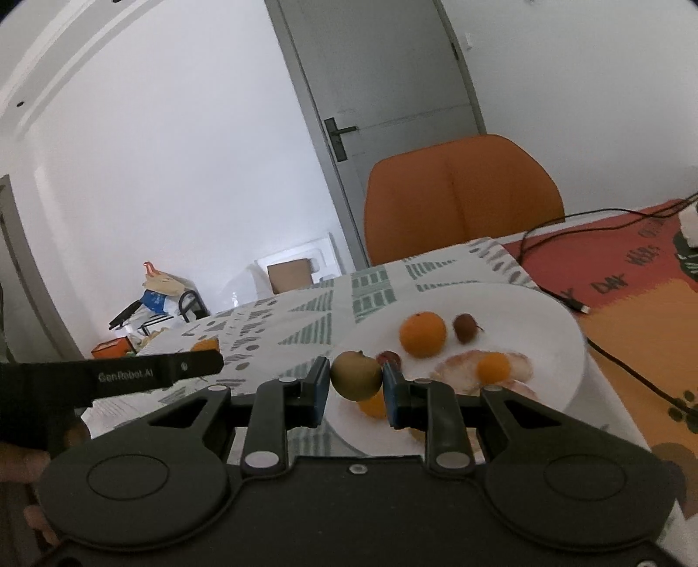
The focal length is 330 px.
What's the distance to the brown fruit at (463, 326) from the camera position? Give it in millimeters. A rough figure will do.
278 millimeters

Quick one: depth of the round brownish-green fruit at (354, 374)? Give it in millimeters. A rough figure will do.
124 millimeters

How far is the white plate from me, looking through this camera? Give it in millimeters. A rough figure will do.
258 millimeters

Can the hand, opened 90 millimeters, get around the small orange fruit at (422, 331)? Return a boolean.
True

